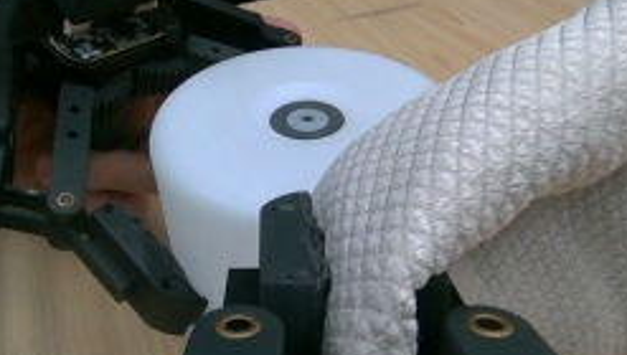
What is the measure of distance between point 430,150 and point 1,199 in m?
0.132

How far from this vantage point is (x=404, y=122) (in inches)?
3.48

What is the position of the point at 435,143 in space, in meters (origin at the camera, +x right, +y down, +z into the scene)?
(0.018, -0.005, 0.083)

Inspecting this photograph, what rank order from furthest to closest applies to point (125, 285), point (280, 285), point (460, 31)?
point (460, 31)
point (125, 285)
point (280, 285)

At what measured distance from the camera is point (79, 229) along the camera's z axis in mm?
159

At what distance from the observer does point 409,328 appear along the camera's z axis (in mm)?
75

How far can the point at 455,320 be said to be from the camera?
72mm

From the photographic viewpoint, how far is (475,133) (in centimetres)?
8.2

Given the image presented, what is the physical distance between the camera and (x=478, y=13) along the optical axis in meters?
0.482

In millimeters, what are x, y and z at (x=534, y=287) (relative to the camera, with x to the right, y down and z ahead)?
(45, 23, 113)

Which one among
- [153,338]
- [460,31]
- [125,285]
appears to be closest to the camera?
[125,285]

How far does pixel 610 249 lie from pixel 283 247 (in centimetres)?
6.6

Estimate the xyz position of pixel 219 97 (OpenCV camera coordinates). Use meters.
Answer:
(-0.027, -0.023, 0.161)

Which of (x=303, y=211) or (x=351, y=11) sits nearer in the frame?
(x=303, y=211)

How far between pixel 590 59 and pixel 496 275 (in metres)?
0.045

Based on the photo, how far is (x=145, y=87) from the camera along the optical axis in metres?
0.203

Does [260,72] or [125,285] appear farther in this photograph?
[260,72]

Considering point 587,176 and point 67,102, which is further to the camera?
point 67,102

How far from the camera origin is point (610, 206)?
0.101 meters

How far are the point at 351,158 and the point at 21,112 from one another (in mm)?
138

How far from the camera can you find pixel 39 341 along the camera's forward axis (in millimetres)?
231

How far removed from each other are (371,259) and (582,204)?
0.046 m
